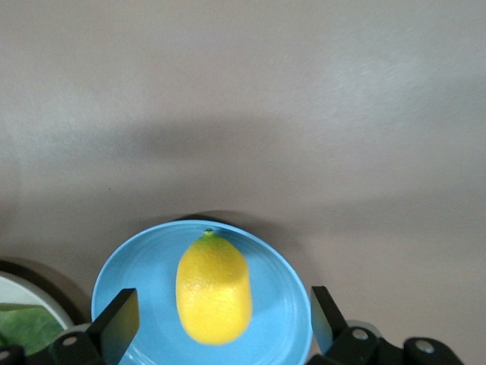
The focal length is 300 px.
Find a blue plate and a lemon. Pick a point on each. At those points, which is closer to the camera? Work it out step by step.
Blue plate: at (277, 336), depth ≈ 27.7 cm
Lemon: at (213, 293), depth ≈ 21.4 cm
Compare the depths: 21.4 < 27.7
Answer: lemon
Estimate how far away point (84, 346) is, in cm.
10.0
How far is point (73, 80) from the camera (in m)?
0.248
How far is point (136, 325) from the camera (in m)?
0.145
